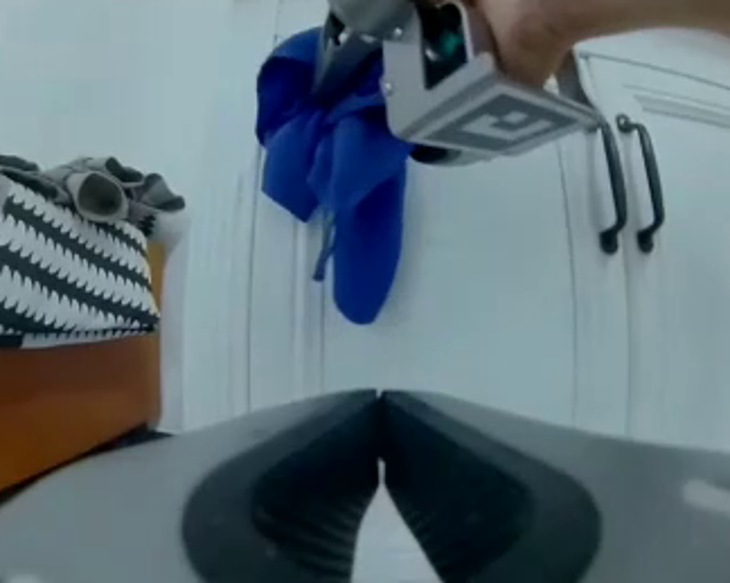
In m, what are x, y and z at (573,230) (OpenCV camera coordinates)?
(0.163, -0.042, 0.237)

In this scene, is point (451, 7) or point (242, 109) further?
point (242, 109)

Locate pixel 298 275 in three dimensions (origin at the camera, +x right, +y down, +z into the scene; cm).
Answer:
(-4.6, -1.0, 23.5)

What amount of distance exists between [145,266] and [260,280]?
0.448m

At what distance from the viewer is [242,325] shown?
23.4 centimetres

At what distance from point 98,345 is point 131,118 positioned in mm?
621

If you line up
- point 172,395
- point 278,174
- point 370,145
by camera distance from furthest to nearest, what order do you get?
point 172,395, point 278,174, point 370,145

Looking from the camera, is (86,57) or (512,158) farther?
(86,57)

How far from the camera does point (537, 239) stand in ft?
0.780

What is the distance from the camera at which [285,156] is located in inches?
7.69

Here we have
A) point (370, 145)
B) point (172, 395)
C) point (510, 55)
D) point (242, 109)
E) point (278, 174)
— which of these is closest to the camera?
point (510, 55)

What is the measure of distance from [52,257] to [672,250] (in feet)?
2.288

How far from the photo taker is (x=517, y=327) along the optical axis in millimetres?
238

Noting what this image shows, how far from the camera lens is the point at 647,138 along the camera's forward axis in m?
0.210

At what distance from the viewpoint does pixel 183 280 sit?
2.305 feet

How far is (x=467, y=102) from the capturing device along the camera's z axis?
0.299ft

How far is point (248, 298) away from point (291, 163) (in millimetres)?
99

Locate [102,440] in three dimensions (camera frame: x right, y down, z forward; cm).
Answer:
(-47.4, 29.4, 53.2)

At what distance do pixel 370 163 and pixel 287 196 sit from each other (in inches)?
2.62

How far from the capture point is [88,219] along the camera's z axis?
1.431ft

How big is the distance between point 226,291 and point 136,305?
0.383 metres

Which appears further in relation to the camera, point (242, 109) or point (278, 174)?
point (242, 109)

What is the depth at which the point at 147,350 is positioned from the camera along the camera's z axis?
0.629 m
